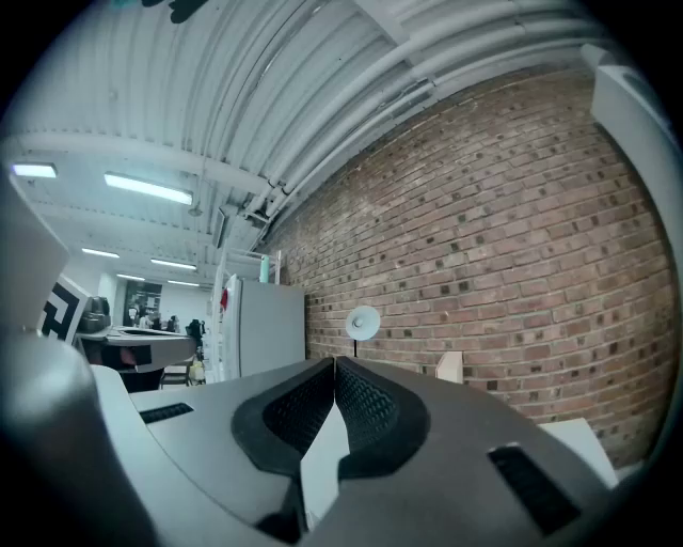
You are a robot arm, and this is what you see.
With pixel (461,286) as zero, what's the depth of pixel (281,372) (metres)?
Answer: Approximately -0.500 m.
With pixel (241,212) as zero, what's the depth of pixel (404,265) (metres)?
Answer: Approximately -1.094 m.
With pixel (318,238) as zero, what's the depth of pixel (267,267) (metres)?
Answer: Approximately -0.238 m.
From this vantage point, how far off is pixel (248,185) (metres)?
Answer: Approximately 1.501 m.
